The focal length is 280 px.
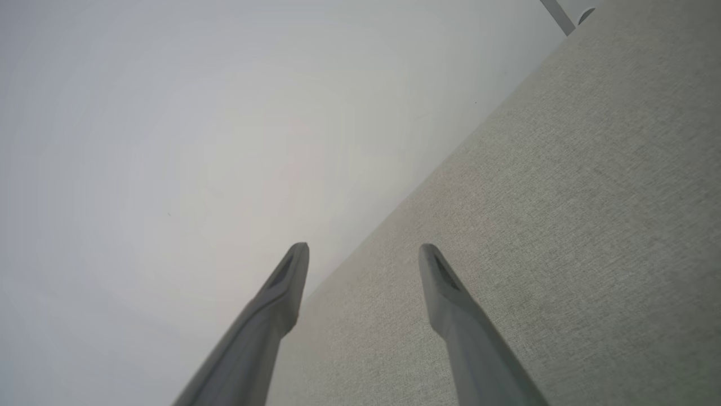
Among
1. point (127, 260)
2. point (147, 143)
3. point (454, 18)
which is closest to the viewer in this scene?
point (454, 18)

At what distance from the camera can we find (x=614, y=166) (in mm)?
173

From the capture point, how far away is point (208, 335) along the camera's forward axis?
2.993ft

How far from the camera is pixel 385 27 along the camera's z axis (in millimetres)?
444

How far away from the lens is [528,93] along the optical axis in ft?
0.973

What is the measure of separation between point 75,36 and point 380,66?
55.7 centimetres

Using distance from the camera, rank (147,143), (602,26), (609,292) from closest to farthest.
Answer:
(609,292) → (602,26) → (147,143)

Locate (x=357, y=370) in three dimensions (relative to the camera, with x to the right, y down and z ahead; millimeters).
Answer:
(-2, 172, 281)

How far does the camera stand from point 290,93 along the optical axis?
50.0cm

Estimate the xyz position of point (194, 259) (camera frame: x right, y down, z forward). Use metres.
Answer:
(-0.435, 0.152, 0.725)

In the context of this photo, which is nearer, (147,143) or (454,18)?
(454,18)

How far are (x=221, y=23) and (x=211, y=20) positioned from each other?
0.018 meters

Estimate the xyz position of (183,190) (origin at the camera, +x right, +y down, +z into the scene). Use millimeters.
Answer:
(-393, -26, 613)

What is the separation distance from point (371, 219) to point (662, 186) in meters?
0.522

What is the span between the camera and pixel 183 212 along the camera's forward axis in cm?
64.6

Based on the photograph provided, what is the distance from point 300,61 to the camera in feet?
1.550

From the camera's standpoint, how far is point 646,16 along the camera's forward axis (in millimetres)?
214

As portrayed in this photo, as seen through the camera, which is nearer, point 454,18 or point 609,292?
point 609,292

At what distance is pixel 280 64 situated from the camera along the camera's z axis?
0.475 meters

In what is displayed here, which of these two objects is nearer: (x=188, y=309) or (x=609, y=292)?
(x=609, y=292)

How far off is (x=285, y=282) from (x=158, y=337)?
114.9cm

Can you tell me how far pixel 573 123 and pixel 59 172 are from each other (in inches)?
37.20

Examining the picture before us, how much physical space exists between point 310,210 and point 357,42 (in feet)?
1.162
